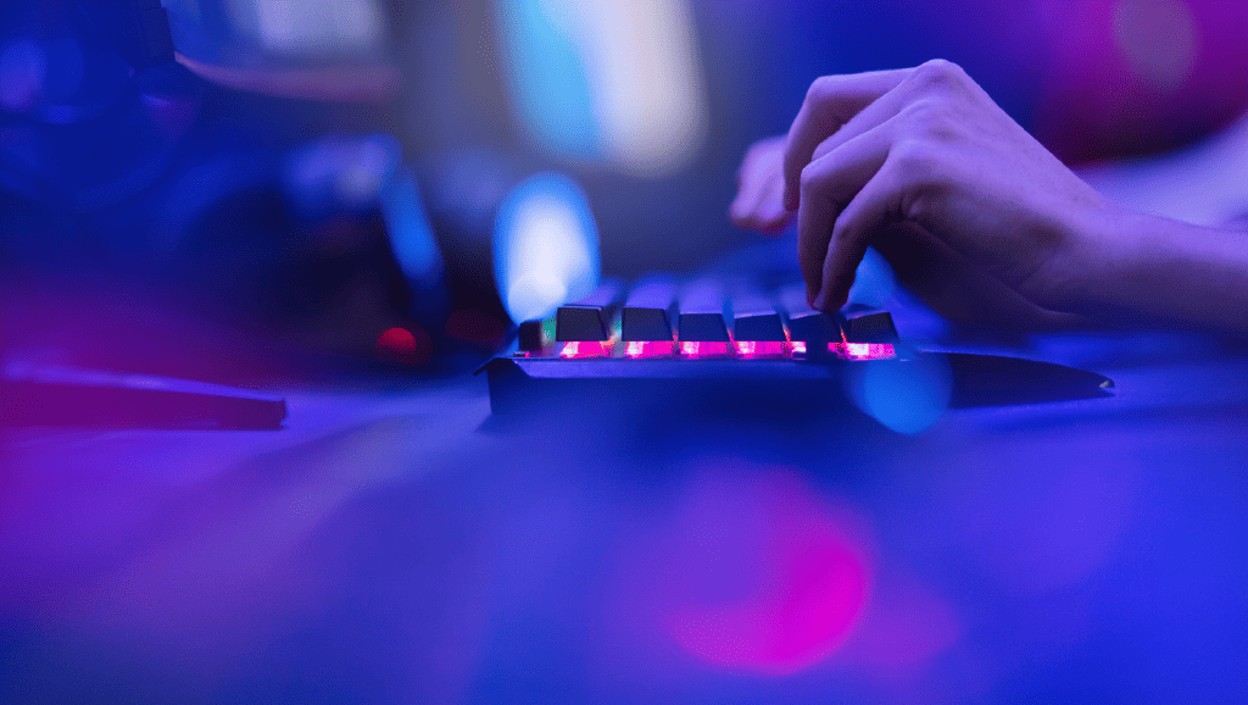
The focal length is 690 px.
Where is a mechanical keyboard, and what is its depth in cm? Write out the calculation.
Pixel: (742, 355)
Endpoints: (478, 370), (1112, 386)
Size in pixels = √((1112 − 478)² + (386 − 370)²) = 634 px
Actual size ≈ 20.0 cm
Depth = focal length × actual size ÷ size in pixels = 690 × 20.0 ÷ 634 = 21.8 cm
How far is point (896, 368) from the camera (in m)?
0.211
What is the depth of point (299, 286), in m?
0.304
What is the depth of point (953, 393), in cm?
21.8
